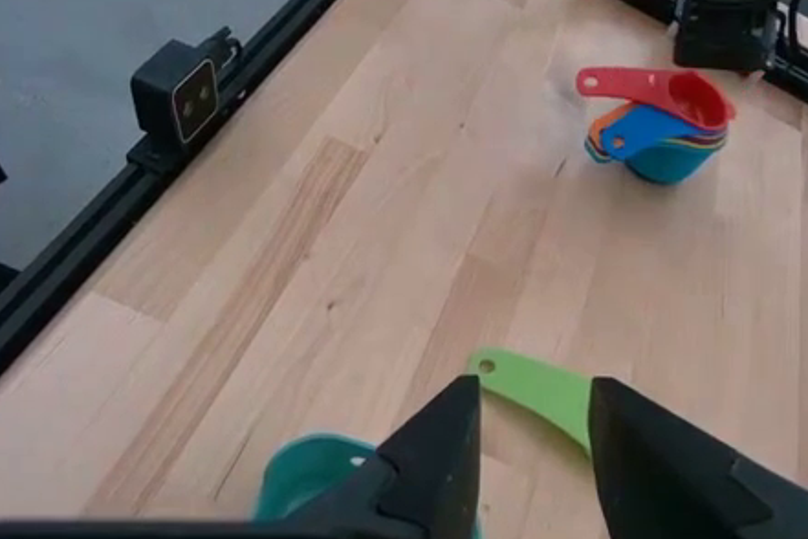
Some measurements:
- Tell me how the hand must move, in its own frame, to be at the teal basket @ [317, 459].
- Left 87 mm, down 120 mm, forward 149 mm.
